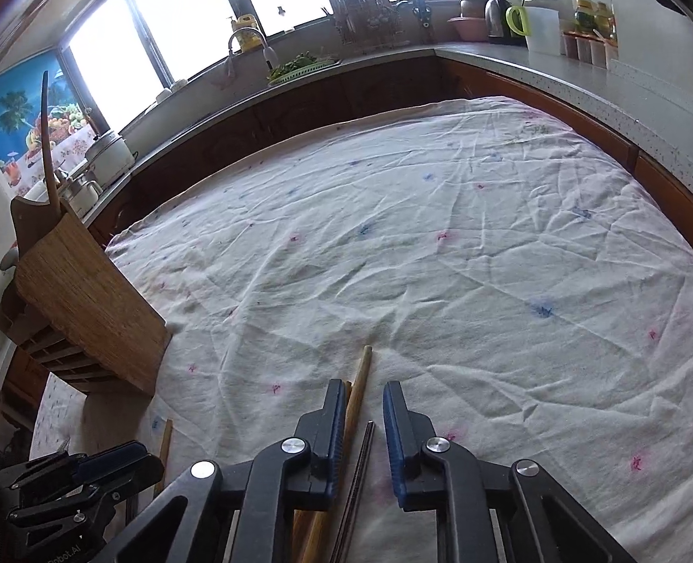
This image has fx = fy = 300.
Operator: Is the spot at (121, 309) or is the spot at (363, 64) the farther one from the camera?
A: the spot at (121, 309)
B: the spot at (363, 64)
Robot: B: the spot at (363, 64)
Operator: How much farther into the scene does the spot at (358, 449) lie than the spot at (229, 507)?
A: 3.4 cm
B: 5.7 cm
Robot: B: 5.7 cm
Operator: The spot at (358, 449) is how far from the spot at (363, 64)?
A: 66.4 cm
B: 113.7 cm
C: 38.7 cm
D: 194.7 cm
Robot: B: 113.7 cm
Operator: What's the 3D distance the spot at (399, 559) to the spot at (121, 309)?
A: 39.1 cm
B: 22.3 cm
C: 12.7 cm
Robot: B: 22.3 cm
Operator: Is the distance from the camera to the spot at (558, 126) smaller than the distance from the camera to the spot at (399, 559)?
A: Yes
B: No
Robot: B: No
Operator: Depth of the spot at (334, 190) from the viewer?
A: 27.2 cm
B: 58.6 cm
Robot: A: 27.2 cm
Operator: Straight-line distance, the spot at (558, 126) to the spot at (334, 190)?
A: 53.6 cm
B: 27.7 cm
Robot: B: 27.7 cm
